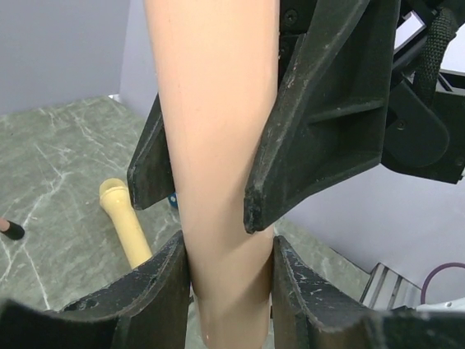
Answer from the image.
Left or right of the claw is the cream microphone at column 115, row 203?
left

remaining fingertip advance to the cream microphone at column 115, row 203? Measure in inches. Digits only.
9.6

